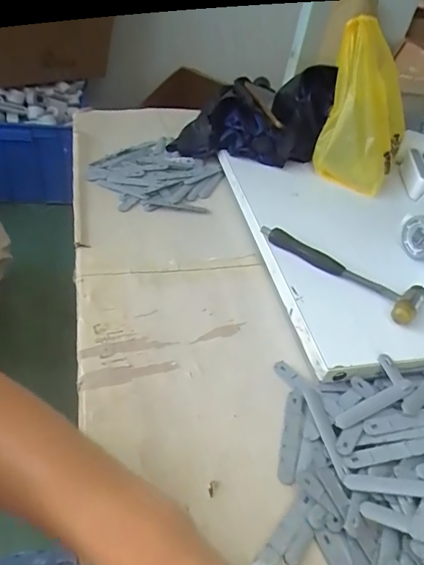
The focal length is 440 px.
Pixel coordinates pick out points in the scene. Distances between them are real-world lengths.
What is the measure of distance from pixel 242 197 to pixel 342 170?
0.544 feet

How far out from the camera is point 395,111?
0.665 metres

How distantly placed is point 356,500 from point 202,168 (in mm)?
536

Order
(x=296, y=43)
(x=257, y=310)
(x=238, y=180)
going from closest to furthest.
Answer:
1. (x=257, y=310)
2. (x=238, y=180)
3. (x=296, y=43)

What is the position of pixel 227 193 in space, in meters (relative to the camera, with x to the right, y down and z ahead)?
(0.023, -0.138, 0.686)

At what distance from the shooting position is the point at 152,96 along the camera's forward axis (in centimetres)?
157.5

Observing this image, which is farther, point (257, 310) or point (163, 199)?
point (163, 199)

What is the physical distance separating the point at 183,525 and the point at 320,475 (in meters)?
0.192

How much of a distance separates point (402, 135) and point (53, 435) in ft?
2.283

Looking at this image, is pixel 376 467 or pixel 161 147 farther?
pixel 161 147

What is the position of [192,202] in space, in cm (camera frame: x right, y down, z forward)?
(-3.0, -12.4, 68.3)

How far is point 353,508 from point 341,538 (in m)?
0.026

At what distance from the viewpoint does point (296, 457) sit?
16.17 inches

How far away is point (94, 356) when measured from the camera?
0.469 metres

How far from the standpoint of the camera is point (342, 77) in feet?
2.060

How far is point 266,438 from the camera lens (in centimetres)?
42.4

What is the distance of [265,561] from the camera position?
0.347 meters

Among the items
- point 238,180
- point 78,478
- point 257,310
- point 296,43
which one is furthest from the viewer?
point 296,43

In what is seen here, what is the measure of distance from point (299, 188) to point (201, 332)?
30.5 centimetres

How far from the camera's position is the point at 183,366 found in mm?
473

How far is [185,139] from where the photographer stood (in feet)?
2.450

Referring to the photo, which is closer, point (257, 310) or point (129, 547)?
point (129, 547)

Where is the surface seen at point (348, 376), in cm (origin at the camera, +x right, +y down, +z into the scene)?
(14.2, 9.8, 46.1)
